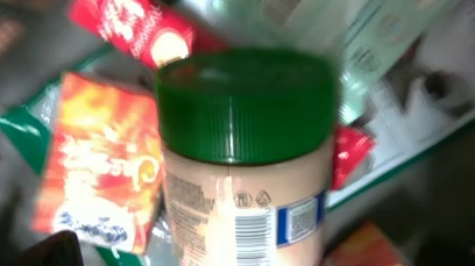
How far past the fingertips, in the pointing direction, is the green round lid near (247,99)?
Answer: 4.1 cm.
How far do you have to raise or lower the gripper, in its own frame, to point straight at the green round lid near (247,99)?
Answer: 2.4 cm up.
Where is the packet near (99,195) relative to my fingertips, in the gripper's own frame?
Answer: 6.2 cm left, 2.9 cm down, 6.1 cm forward.
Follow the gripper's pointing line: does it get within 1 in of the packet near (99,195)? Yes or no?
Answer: No.
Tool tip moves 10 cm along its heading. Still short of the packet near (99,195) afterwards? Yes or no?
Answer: No.
